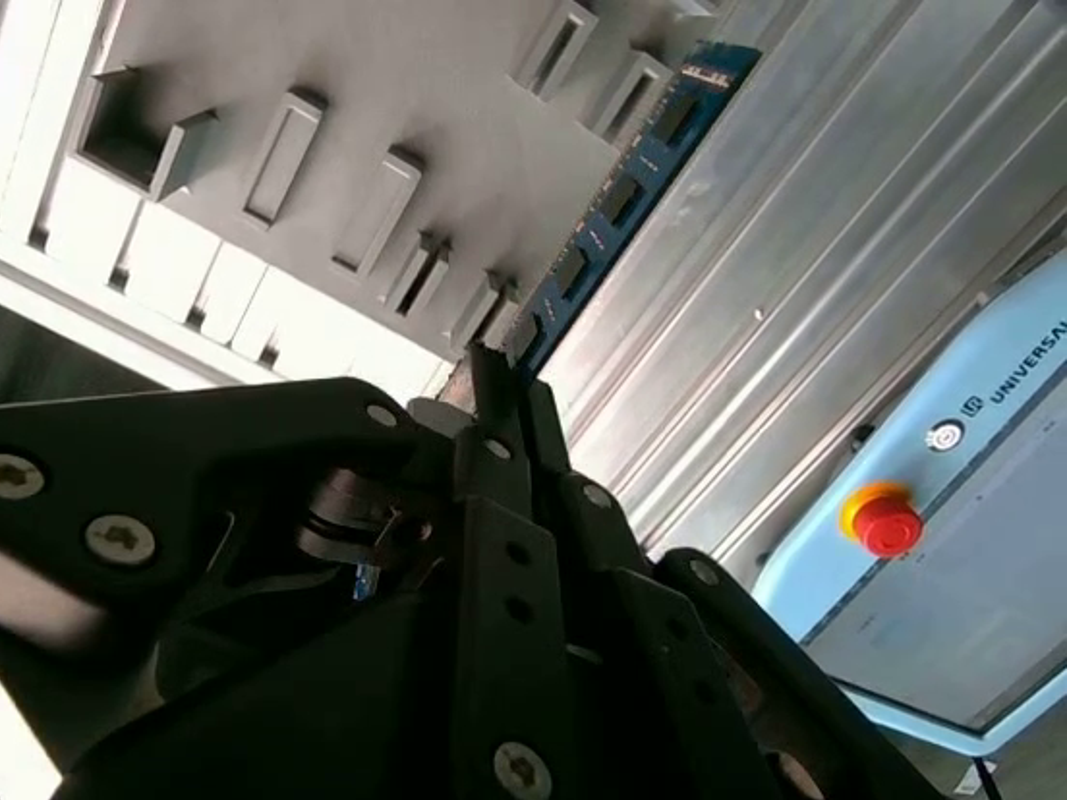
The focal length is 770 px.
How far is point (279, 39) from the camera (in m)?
0.310
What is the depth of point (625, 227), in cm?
15.0
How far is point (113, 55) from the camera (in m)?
0.315
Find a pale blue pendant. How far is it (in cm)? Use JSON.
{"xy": [942, 522], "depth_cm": 39.5}
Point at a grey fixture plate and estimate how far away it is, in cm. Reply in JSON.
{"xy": [410, 58], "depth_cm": 31.3}
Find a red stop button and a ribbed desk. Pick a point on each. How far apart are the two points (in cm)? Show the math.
Red stop button: at (882, 518), depth ≈ 36.6 cm
Ribbed desk: at (797, 250), depth ≈ 35.8 cm
Offset across the image ≈ 13.5 cm
Depth offset = 36.6 − 35.8 = 0.8 cm
Straight-line distance = √(offset across the image² + depth offset²) = √(13.5² + 0.8²) = 13.5 cm
